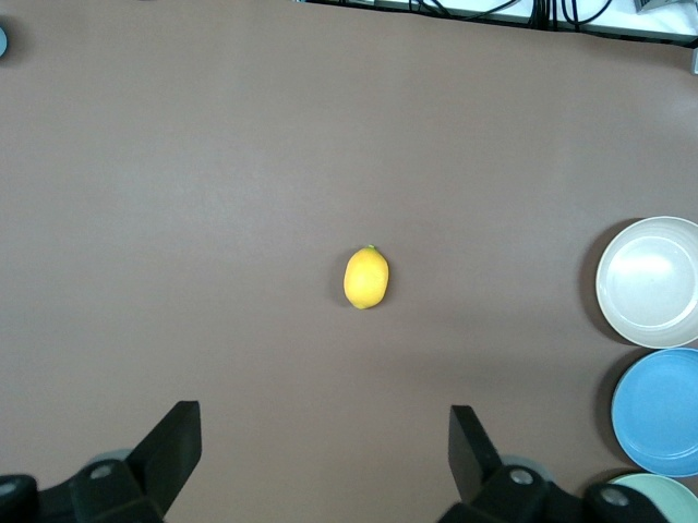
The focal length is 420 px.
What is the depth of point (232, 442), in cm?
65.7
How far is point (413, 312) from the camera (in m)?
0.650
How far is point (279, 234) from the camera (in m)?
0.646
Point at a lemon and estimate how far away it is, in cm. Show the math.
Location: (366, 277)
Opposite edges: (360, 309), (373, 246)
Span in the image = sqrt((373 - 360)^2 + (309 - 246)^2) = 64 px
True span: about 9.3 cm
Distance from the camera = focal length * true span / span in the image = 420 * 9.3 / 64 = 61.0 cm
